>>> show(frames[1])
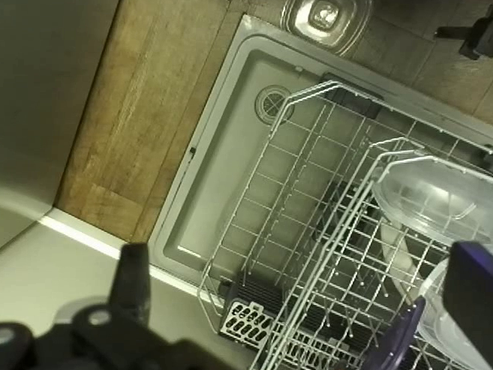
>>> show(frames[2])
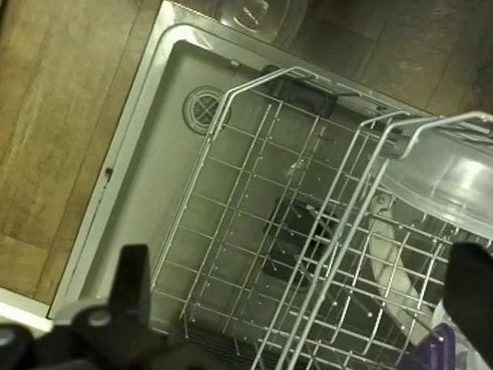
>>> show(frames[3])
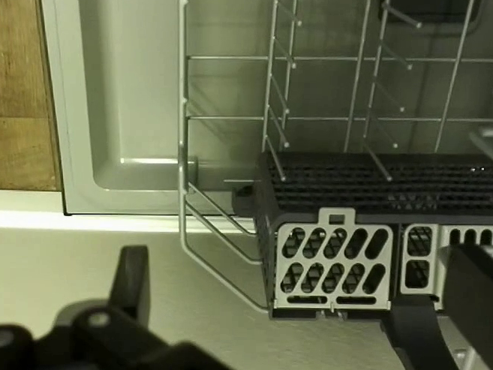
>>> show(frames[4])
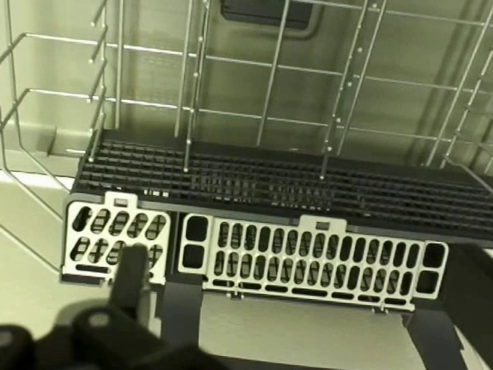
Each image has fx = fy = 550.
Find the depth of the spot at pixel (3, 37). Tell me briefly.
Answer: Somewhere near 0.61 metres.
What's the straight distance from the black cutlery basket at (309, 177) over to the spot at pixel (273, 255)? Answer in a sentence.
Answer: That's roughly 0.11 metres.
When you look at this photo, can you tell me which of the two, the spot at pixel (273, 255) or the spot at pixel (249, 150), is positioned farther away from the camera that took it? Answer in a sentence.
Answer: I think the spot at pixel (249, 150).
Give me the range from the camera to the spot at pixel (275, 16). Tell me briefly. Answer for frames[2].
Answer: Roughly 1.10 metres from the viewpoint.
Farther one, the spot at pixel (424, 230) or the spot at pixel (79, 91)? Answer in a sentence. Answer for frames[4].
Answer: It would be the spot at pixel (79, 91).
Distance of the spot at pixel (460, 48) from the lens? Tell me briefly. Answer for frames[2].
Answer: Close to 1.14 metres.
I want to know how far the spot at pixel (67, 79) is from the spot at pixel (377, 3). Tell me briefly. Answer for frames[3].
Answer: Just about 0.32 metres.
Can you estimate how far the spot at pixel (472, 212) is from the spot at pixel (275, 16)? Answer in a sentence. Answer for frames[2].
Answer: I'd say 0.74 metres.
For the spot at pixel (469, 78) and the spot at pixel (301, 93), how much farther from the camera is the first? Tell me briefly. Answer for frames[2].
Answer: About 0.23 metres further away.
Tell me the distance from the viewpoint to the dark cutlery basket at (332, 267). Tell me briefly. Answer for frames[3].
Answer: Roughly 0.45 metres.
